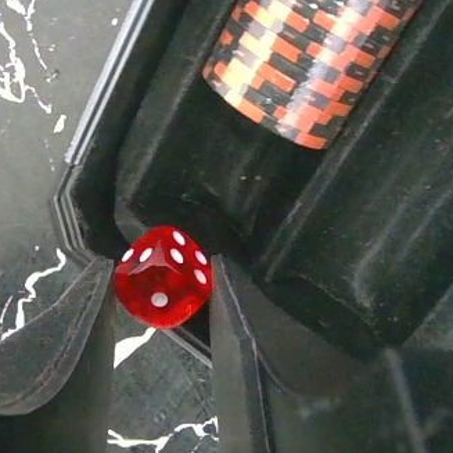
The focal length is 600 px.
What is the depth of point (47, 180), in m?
0.235
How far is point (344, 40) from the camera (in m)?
0.137
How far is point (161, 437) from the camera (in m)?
0.238
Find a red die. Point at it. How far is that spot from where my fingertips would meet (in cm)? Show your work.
Where the fingertips would meet: at (141, 260), depth ≈ 14.9 cm
Red die: at (161, 272), depth ≈ 13.8 cm
Forward = object depth - fingertip depth = 13.8 - 14.9 = -1.1 cm
Right of the fingertips ≈ 0.5 cm
Down from the fingertips ≈ 0.1 cm
Distance = √(forward² + right² + down²) = √((-1.1)² + 0.5² + 0.1²) = 1.2 cm
